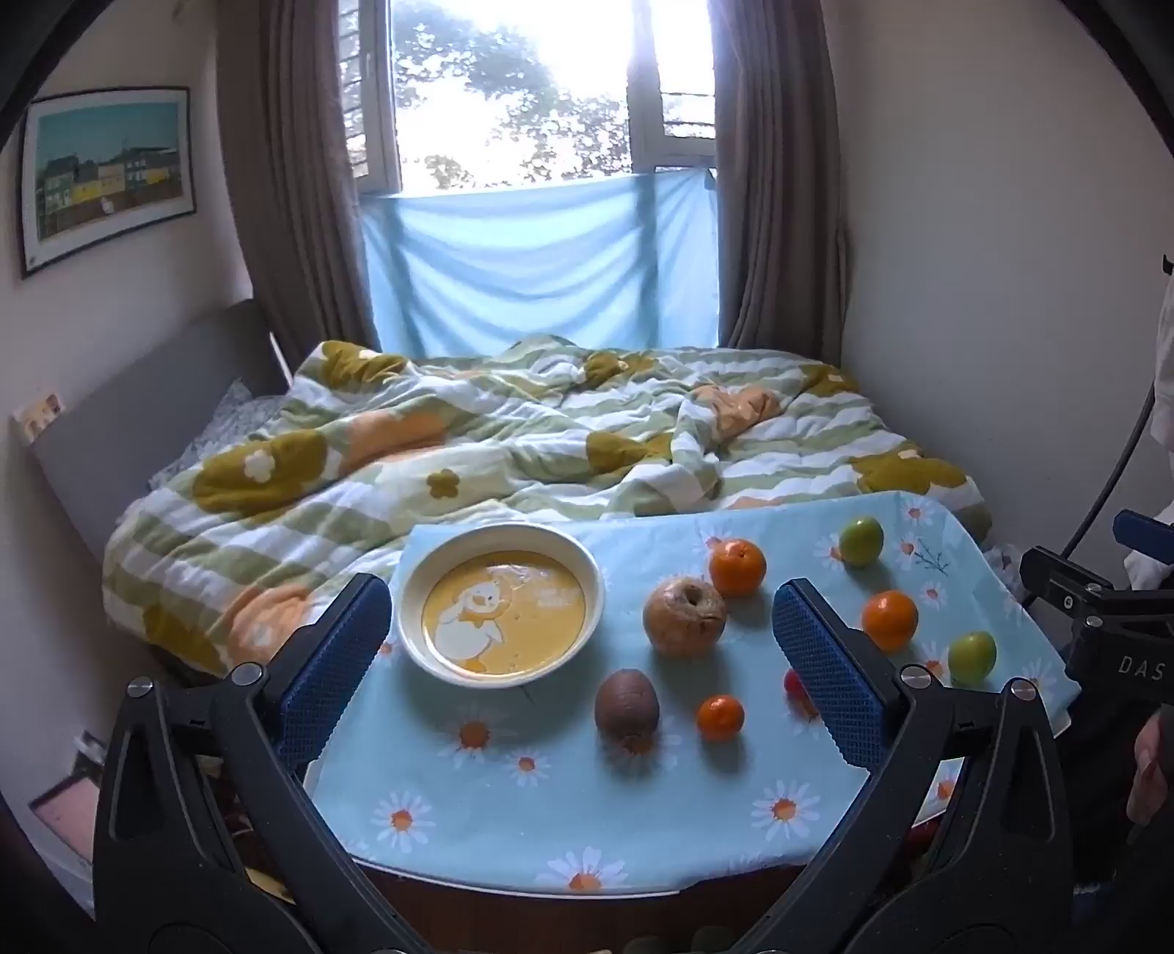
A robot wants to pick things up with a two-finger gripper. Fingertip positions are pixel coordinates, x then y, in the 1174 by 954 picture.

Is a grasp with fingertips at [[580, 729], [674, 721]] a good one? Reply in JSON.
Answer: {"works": true}

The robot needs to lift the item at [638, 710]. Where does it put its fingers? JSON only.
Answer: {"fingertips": [[583, 709], [671, 708]]}

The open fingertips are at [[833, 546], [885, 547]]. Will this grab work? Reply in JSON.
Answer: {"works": true}

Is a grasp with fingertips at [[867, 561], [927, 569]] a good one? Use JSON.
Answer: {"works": false, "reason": "slips"}

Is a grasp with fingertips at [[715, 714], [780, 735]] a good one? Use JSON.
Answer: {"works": false, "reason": "finger_hits_object"}

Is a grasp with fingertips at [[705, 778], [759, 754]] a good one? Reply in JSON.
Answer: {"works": false, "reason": "misses"}

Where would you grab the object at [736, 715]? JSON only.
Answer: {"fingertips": [[685, 713], [750, 735]]}

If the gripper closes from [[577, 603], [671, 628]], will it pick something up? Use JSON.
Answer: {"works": false, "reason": "finger_hits_object"}

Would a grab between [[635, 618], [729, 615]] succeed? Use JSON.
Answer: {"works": true}

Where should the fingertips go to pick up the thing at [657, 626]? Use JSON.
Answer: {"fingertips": [[632, 615], [734, 627]]}

